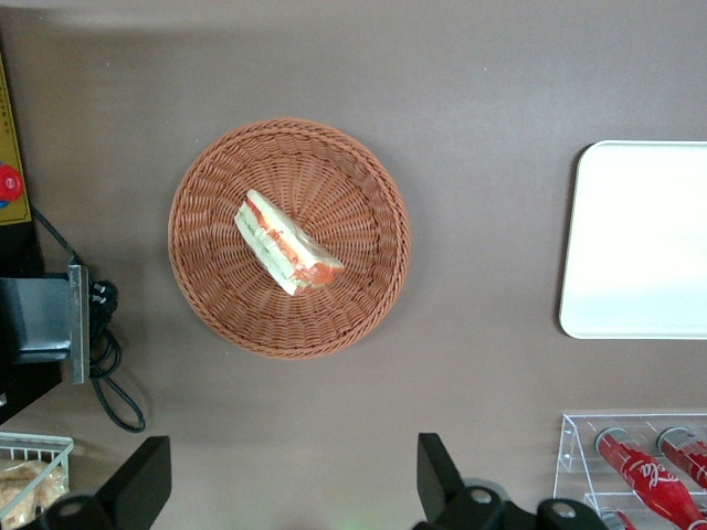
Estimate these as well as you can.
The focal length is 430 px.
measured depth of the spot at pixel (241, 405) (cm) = 62.3
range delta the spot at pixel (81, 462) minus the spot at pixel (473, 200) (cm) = 9.0
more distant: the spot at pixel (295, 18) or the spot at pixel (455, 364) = spot at pixel (455, 364)
